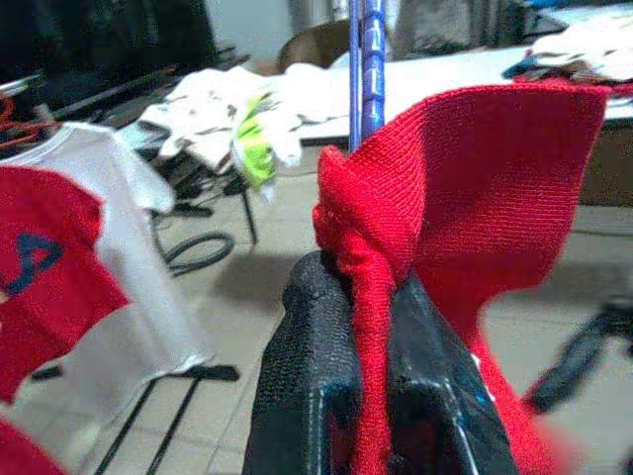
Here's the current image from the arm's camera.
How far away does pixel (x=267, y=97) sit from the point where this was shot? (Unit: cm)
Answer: 87.0 centimeters.
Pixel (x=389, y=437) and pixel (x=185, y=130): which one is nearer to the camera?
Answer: Pixel (x=389, y=437).
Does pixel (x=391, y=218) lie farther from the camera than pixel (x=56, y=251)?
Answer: No.
